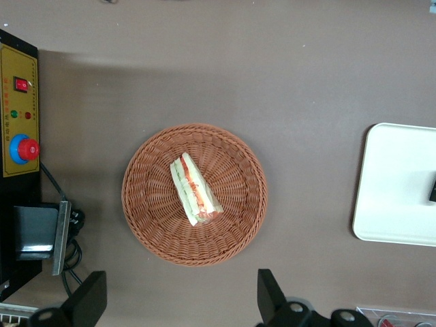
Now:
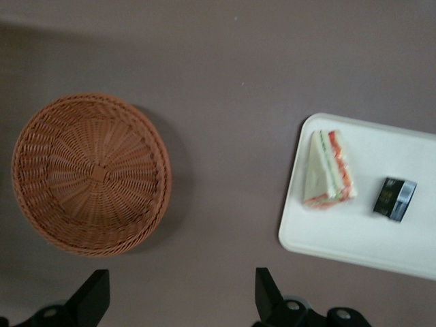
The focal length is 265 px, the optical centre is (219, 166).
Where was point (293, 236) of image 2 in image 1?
[363, 228]
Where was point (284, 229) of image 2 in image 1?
[356, 222]
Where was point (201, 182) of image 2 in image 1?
[283, 190]
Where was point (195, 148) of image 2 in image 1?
[276, 161]
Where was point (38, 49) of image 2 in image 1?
[128, 86]
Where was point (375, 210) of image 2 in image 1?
[430, 199]
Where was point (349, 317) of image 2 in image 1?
on the gripper
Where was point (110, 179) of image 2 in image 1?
hidden
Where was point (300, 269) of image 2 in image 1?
[371, 255]
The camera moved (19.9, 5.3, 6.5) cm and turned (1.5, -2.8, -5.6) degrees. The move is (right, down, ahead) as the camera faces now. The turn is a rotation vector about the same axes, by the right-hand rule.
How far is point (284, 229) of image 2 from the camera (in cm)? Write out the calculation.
Match in image 1: (356, 222)
Lens distortion: small
Without the rotation = (356, 222) rotated by (-1.5, 2.8, 5.6) degrees = (367, 245)
Disparity in x = 367 - 284 = 83 px
Pixels from centre = 367 - 219 = 148 px
Depth = (focal length × move right - pixels from centre × move ahead) / disparity = (265 × 19.9 - 148 × 6.5) / 83 = (5273.5 - 962) / 83 = 4311.5 / 83 = 51.9 cm
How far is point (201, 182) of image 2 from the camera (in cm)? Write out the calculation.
Match in image 1: (283, 190)
Lens distortion: small
Without the rotation = (283, 190) rotated by (-1.5, 2.8, 5.6) degrees = (294, 204)
Disparity in x = 294 - 201 = 93 px
Pixels from centre = 294 - 219 = 75 px
Depth = (focal length × move right - pixels from centre × move ahead) / disparity = (265 × 19.9 - 75 × 6.5) / 93 = (5273.5 - 487.5) / 93 = 4786 / 93 = 51.5 cm
